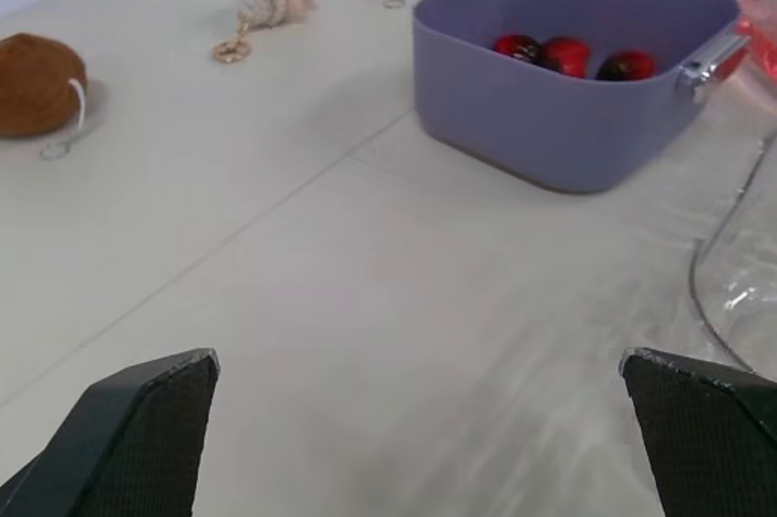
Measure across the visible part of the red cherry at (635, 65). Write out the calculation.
Physical span: about 3.3 cm
Edge pixels: (602, 65), (655, 65)
Span in pixels = 655 - 602 = 53 px
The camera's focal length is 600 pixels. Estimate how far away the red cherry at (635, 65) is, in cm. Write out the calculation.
Distance from the camera = focal length * physical span / span in pixels = 600 * 3.3 / 53 = 37.4 cm
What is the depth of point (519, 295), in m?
0.256
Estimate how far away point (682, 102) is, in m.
0.291
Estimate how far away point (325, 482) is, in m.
0.199
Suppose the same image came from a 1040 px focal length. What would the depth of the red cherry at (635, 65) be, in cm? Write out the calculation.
Distance from the camera = focal length * physical span / span in pixels = 1040 * 3.3 / 53 = 64.8 cm
